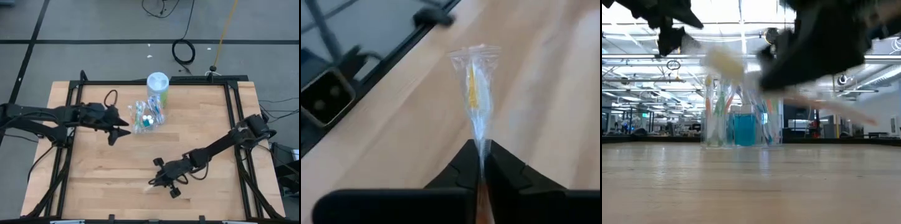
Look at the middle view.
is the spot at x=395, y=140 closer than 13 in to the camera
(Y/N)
Y.
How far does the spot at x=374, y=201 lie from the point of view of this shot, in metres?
0.036
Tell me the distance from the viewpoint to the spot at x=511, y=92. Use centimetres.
22.0
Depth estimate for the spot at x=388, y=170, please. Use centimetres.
17.6
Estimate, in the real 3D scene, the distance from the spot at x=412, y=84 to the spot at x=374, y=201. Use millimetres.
202
